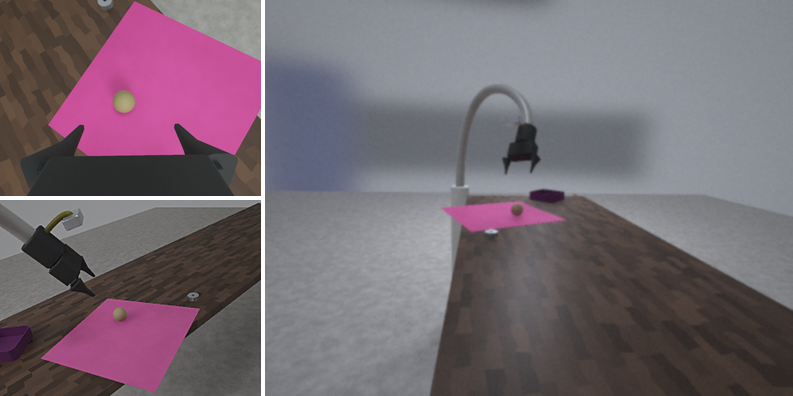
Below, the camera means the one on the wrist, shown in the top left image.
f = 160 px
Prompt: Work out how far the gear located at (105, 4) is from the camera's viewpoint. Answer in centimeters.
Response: The depth is 35.0 centimeters.

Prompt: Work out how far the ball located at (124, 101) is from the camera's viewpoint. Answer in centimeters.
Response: The depth is 27.2 centimeters.

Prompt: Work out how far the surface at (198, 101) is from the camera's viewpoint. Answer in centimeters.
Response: The depth is 29.8 centimeters.

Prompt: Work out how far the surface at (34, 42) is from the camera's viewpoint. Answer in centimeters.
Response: The depth is 37.1 centimeters.

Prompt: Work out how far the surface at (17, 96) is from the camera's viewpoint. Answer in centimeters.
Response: The depth is 35.0 centimeters.

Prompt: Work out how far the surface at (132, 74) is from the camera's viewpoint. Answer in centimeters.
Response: The depth is 32.5 centimeters.

